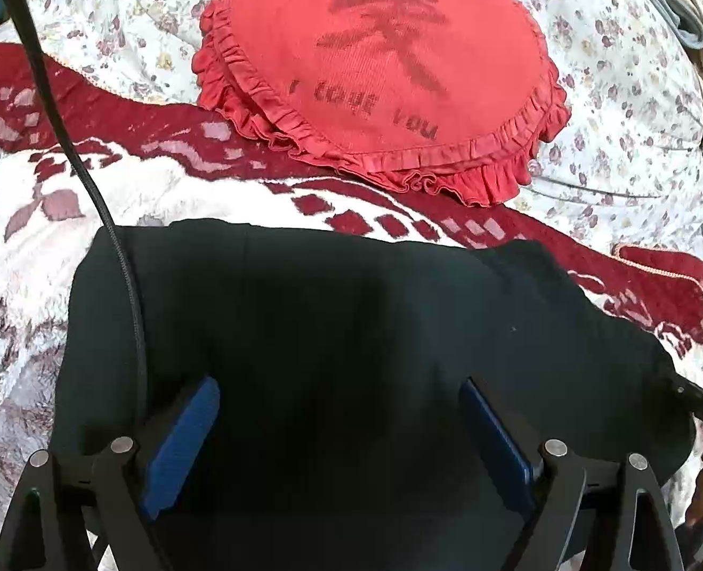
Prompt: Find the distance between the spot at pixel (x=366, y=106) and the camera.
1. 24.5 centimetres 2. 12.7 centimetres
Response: 1

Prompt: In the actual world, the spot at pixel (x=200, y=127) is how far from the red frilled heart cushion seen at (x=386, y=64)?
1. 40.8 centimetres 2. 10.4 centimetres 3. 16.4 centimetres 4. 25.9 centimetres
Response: 3

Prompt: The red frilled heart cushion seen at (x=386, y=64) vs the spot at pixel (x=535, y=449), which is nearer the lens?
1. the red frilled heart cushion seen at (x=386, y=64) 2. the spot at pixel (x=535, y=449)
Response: 2

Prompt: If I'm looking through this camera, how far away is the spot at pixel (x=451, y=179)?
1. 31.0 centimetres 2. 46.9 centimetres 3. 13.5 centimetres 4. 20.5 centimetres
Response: 1

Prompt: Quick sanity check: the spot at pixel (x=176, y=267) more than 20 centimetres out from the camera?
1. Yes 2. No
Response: 2

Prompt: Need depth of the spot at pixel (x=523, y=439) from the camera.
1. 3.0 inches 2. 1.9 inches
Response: 1

